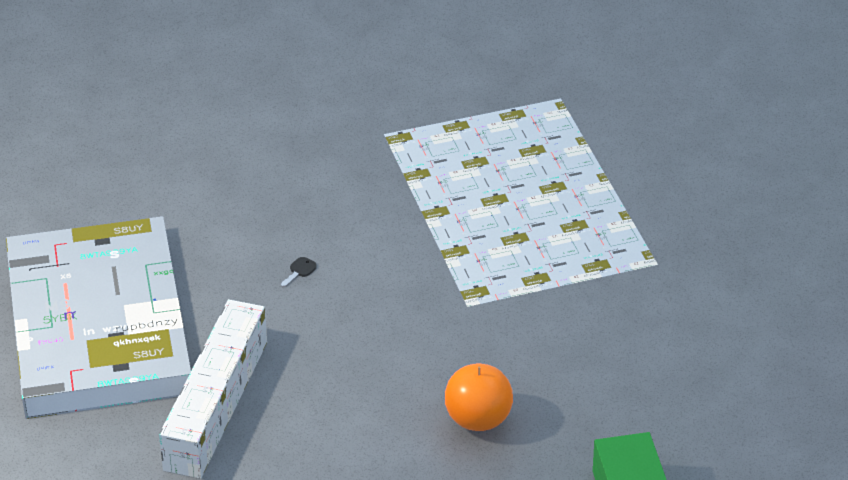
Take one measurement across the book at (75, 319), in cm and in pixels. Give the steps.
True span ≈ 16.4 cm
Opposite edges: (15, 328), (178, 305)
Apparent span = √((178 - 15)² + (328 - 305)²) = 165 px
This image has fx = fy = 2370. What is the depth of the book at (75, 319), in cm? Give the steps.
Depth = focal length × true span / apparent span = 2370 × 16.4 / 165 = 235.6 cm
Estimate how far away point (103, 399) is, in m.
2.32
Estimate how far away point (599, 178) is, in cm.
258.5
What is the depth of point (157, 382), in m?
2.32
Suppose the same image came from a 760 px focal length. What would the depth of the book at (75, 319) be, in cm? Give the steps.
Depth = focal length × true span / apparent span = 760 × 16.4 / 165 = 75.5 cm
